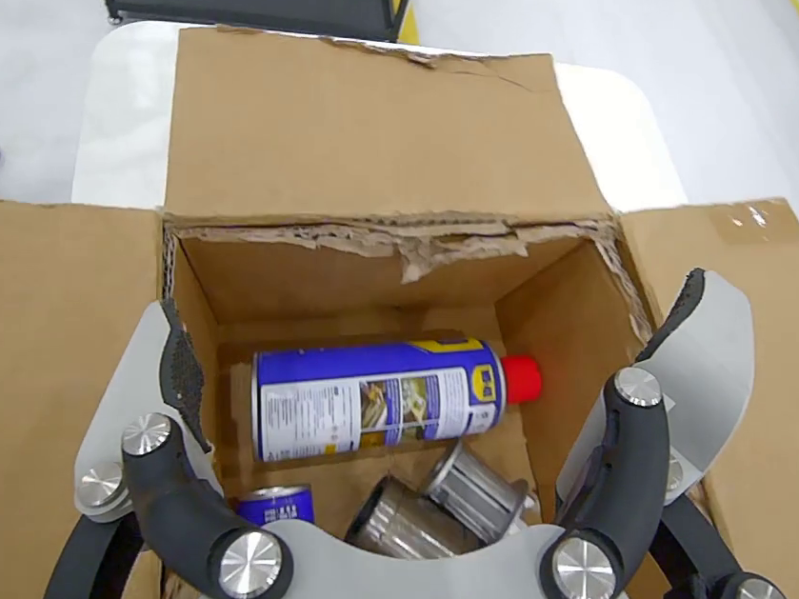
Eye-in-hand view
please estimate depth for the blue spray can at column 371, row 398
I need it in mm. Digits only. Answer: 276
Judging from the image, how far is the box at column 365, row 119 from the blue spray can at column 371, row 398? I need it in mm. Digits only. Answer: 160
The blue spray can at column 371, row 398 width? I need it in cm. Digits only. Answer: 6
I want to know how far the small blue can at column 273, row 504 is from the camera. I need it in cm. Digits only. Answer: 26
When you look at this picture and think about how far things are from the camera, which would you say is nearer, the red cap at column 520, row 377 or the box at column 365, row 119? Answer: box
